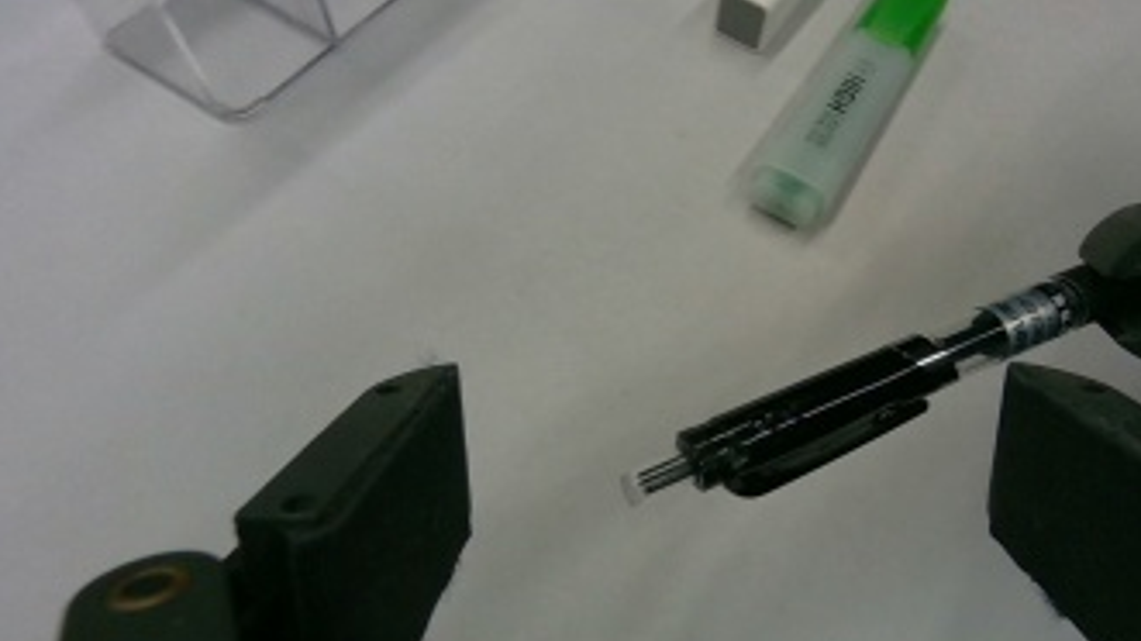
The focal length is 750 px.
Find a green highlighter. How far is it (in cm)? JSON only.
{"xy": [815, 146], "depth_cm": 22.3}
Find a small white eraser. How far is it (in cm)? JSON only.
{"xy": [770, 1], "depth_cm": 24.4}
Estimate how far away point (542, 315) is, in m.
0.20
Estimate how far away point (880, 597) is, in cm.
18.0
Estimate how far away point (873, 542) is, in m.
0.19
